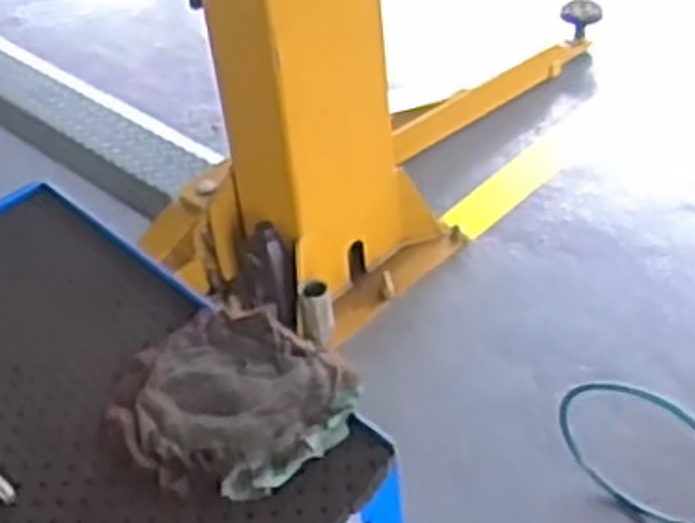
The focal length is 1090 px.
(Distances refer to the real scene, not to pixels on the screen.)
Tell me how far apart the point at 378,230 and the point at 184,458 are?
1.506 m

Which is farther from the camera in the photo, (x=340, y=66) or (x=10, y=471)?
(x=340, y=66)

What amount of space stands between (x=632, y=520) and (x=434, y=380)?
18.11 inches

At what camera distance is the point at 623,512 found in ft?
5.772

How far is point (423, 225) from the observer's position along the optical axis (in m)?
2.265

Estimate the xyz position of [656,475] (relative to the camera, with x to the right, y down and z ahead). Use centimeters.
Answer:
(50.5, 34.9, 180.0)

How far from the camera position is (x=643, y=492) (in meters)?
1.776

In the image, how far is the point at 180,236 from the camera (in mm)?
2164

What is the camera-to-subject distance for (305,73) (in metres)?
1.857

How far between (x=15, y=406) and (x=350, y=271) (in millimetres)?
1415

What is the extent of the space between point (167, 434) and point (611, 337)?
144.5 cm

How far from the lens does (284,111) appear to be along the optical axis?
1875 mm

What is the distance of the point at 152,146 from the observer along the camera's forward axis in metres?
2.581

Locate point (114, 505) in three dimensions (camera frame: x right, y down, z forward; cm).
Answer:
(-15.1, 15.8, 71.0)

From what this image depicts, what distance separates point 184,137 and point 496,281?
0.866 metres

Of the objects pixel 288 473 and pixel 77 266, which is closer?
pixel 288 473

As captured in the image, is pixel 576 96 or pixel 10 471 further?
pixel 576 96

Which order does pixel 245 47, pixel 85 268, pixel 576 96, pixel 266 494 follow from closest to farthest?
pixel 266 494, pixel 85 268, pixel 245 47, pixel 576 96

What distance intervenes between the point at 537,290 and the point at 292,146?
539 mm

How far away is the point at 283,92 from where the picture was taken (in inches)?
72.96

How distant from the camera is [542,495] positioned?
185.8 cm

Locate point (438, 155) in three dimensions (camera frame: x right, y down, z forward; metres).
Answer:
(0.203, -0.238, 2.441)

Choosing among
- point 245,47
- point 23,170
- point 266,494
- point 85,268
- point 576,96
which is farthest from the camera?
point 576,96
